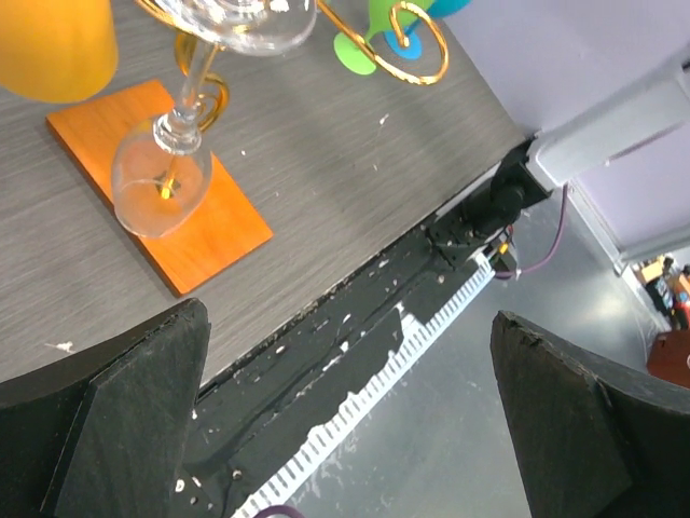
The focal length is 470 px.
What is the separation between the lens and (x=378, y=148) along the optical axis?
0.662 metres

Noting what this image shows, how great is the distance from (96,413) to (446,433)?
0.536 meters

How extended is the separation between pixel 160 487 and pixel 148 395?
0.025 m

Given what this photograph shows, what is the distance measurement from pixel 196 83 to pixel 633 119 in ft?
1.448

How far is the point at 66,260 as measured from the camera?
1.413 ft

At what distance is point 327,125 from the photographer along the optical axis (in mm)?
630

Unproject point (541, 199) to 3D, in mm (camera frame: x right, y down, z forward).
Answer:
(247, -75, 574)

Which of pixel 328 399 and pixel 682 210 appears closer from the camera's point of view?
pixel 328 399

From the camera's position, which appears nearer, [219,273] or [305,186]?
[219,273]

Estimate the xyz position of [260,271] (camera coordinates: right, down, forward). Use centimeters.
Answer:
(-9.2, 1.4, 51.7)

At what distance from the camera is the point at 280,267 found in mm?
530

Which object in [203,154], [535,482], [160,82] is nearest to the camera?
[535,482]

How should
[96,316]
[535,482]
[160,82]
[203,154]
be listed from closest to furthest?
[535,482]
[203,154]
[96,316]
[160,82]

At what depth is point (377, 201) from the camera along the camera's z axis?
2.067 feet

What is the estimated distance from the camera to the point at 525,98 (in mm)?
861

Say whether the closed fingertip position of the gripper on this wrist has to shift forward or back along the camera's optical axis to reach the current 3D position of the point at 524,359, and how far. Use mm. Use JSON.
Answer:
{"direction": "back", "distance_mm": 34}

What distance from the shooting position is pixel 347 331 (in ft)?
1.781

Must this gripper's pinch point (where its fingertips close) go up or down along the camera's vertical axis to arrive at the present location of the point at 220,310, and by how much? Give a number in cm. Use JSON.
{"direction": "down", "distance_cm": 3.4}

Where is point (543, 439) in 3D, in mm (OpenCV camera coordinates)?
(45, 41, 103)

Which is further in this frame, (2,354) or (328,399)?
(328,399)

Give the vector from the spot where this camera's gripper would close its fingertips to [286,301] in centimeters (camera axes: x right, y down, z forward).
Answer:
(-6.7, 2.8, 37.0)

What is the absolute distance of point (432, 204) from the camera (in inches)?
26.68

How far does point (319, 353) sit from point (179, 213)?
26.0 cm

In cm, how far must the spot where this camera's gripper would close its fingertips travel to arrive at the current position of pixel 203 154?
17.1

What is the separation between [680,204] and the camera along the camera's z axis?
776 mm

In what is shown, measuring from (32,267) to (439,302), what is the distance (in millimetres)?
454

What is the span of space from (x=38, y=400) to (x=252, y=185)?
490 mm
